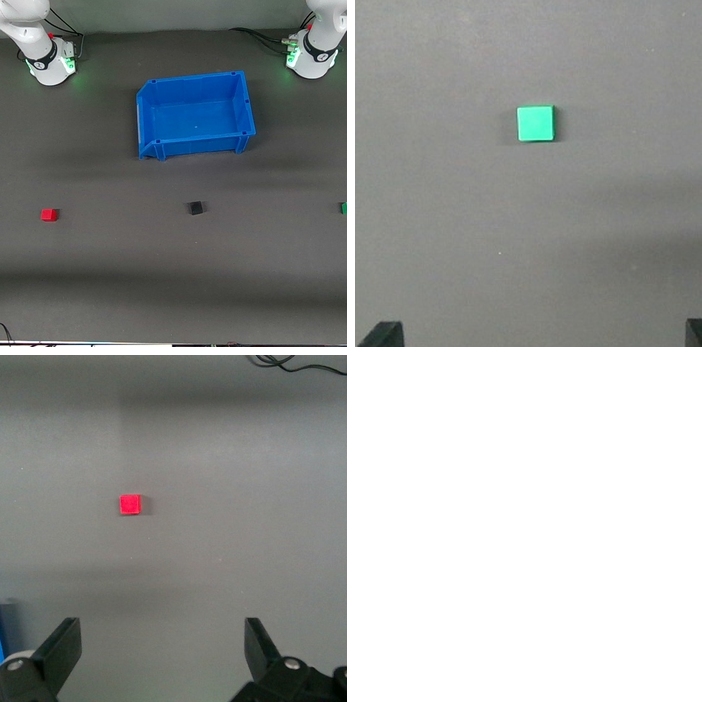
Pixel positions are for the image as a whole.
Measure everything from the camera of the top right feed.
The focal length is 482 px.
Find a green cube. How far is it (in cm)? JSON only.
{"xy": [535, 123], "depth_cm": 50.5}
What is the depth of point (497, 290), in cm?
57.8
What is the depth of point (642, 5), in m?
0.512
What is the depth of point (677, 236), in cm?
56.2
